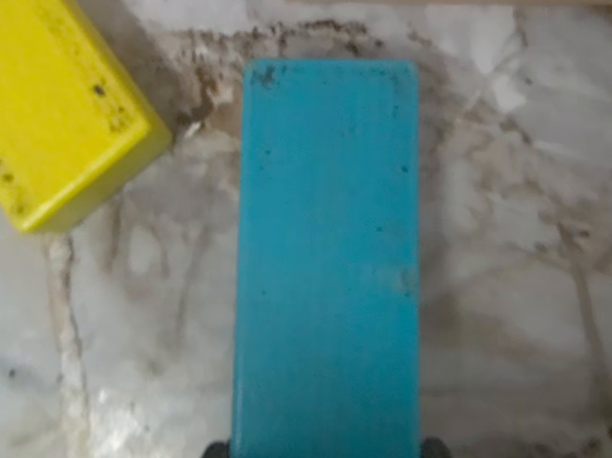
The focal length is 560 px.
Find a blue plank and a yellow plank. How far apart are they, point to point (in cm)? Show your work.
Blue plank: pixel (330, 232), depth ~ 8.9 cm
Yellow plank: pixel (58, 129), depth ~ 9.9 cm
Offset across the image ~ 5.1 cm
Depth offset = 9.9 - 8.9 = 1.0 cm
Distance = sqrt(offset across the image**2 + depth offset**2) = sqrt(5.1**2 + 1.0**2) = 5.2 cm
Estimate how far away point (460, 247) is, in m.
0.105
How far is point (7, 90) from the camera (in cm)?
10.1
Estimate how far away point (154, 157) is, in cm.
10.8
